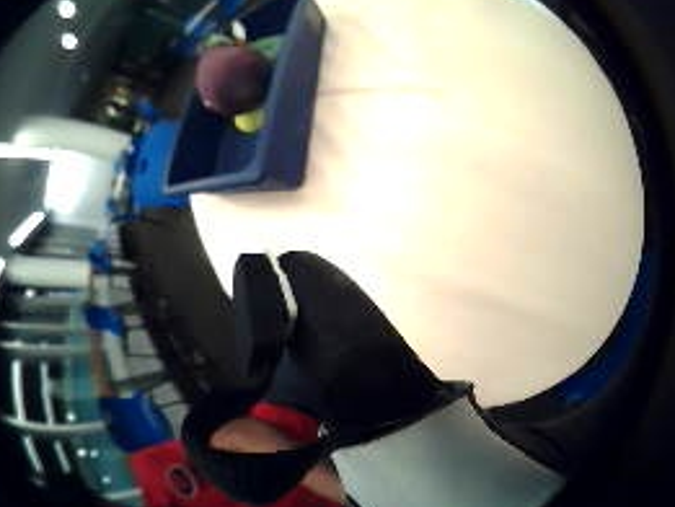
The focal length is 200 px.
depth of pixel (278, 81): 14 centimeters
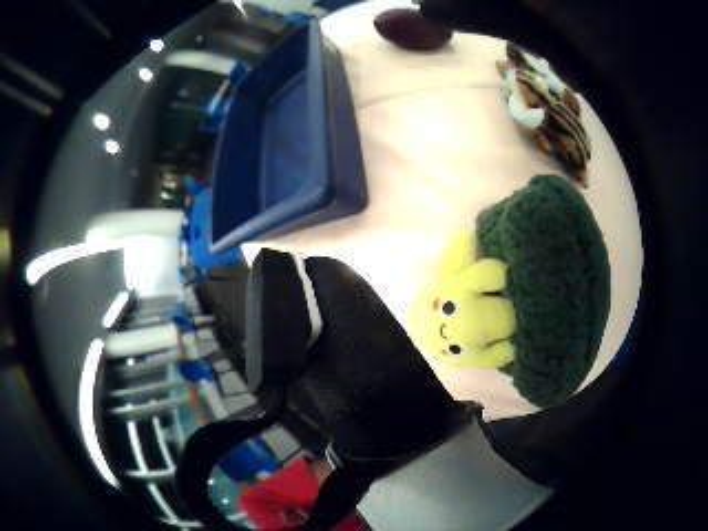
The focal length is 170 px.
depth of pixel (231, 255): 71 centimeters
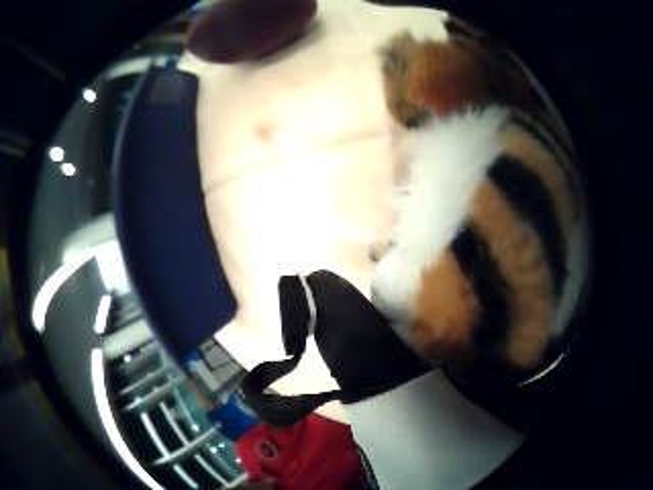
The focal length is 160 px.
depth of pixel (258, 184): 12 centimeters
